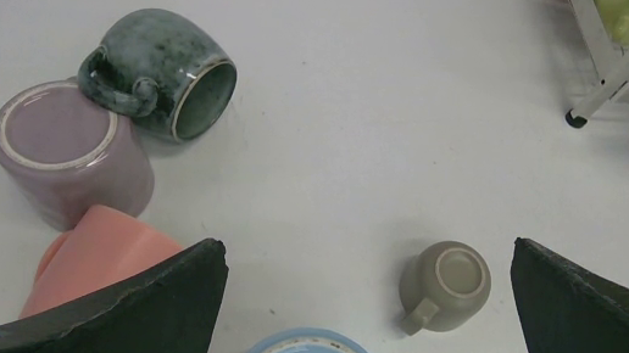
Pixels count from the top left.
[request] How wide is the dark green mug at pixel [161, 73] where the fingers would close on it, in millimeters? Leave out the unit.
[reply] 108
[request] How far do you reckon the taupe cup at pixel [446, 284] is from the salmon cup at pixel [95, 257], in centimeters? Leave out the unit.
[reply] 23.4
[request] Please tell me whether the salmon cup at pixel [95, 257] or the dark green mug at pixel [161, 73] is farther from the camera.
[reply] dark green mug
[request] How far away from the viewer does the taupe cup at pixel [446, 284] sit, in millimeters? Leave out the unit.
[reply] 354
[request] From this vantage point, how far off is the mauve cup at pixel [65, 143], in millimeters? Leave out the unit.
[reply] 307
